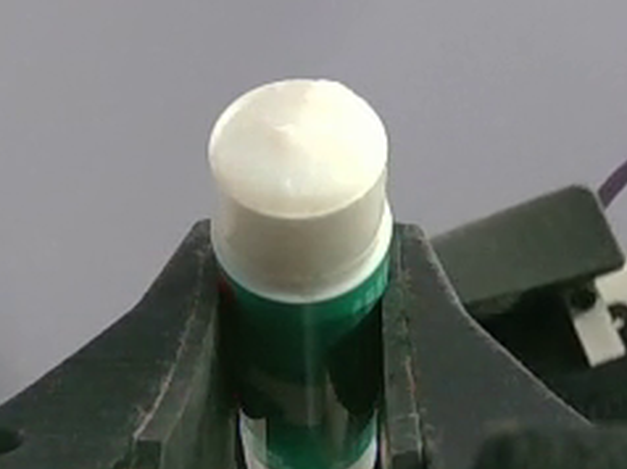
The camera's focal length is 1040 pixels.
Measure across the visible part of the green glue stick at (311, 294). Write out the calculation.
Physical size ≈ 1.8 cm
Edge pixels: (225, 298), (382, 292)
Apparent size = √((382 - 225)² + (298 - 292)²) = 157 px
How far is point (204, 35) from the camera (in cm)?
75.2
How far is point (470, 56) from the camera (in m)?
0.744
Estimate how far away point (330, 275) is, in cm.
11.0
